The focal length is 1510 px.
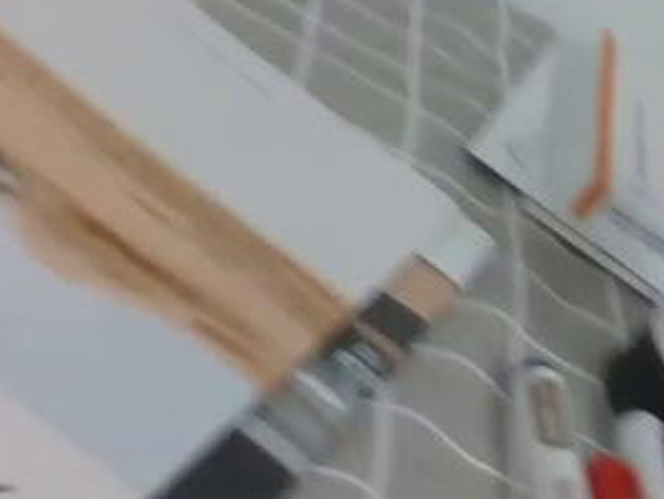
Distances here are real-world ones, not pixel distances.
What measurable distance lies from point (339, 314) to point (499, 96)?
24.9 cm

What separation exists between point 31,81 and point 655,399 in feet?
0.73

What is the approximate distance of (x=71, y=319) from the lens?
1.271ft

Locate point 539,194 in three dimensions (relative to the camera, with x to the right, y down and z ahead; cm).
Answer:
(8.3, -2.2, 60.2)

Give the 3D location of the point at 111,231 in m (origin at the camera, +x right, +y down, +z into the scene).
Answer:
(-0.061, -0.005, 0.426)

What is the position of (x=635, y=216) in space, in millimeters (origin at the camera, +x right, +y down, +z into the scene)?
(121, -13, 602)

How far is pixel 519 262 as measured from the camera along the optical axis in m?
0.56

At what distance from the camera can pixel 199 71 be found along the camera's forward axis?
1.751ft

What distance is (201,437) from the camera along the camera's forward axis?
1.241ft

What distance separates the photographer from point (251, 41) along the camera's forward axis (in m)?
0.58

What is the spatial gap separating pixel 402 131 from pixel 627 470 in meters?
0.19

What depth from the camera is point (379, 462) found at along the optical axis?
413 mm

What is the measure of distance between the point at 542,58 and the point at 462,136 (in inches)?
4.63

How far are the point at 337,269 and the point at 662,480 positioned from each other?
0.390 ft

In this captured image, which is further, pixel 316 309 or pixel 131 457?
pixel 316 309

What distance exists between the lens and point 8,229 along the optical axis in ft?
1.32

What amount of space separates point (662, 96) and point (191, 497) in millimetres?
440

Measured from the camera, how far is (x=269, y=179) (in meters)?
0.50

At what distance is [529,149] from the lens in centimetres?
62.6

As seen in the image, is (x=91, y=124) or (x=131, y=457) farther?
(x=91, y=124)
